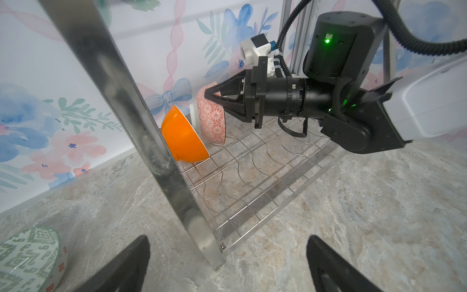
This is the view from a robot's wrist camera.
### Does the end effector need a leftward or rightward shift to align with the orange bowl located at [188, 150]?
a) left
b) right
a

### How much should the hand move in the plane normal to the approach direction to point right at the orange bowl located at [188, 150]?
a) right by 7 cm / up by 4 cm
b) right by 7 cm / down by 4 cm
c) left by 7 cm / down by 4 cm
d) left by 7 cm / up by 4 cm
c

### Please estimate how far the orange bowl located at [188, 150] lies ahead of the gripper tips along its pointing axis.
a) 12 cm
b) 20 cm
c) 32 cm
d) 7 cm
b

